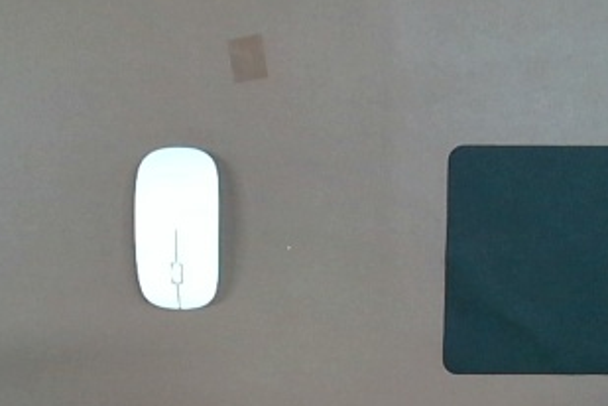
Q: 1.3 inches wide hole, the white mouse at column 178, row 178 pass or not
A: Nope
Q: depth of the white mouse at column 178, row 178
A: 20.6 inches
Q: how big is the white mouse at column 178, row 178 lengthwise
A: 4.4 inches
